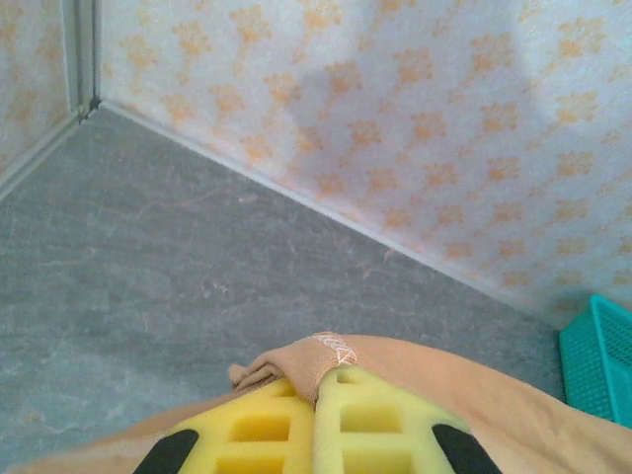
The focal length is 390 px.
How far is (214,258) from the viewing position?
56.0 cm

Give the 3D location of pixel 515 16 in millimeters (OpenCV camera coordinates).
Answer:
(236, -256, 444)

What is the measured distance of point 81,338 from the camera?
43.6cm

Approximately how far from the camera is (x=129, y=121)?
62.8cm

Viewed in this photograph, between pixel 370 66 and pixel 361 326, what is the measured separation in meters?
0.378

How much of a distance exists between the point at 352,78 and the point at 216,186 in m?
0.268

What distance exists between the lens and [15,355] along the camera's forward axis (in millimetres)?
403

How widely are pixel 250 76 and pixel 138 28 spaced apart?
16.8 cm

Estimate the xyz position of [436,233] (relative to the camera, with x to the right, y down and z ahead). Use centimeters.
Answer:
(23.6, -0.8, 72.8)

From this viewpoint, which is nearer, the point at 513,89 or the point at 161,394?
the point at 161,394

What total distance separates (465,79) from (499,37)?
6.0cm

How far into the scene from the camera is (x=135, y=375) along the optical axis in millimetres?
439

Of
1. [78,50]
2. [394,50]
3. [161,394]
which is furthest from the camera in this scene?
[78,50]

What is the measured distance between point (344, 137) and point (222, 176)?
21.0 cm

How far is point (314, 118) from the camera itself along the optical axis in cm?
59.9

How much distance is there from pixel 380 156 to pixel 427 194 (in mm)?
109

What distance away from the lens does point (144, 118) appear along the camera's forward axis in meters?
0.645

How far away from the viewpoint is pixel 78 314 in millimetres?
448

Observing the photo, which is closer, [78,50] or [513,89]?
[513,89]

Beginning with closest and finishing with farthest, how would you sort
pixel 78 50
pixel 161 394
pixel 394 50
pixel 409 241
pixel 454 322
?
pixel 161 394 < pixel 394 50 < pixel 78 50 < pixel 454 322 < pixel 409 241

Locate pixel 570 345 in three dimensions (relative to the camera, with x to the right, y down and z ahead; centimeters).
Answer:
(50.0, 20.7, 74.2)

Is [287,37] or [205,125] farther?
[205,125]

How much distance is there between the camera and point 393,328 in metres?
0.629
